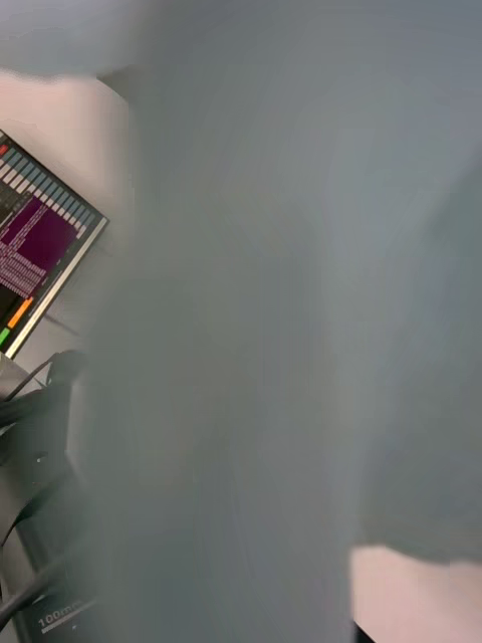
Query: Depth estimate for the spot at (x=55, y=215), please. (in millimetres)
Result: 1822 millimetres
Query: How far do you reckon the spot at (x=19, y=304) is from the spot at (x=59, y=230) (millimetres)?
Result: 390 millimetres
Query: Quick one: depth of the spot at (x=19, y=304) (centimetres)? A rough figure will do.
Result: 175 centimetres
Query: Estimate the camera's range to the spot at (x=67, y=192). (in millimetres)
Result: 1849 millimetres
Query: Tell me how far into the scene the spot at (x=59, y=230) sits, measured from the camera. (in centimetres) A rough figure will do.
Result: 184 centimetres
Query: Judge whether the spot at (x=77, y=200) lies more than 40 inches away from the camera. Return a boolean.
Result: true
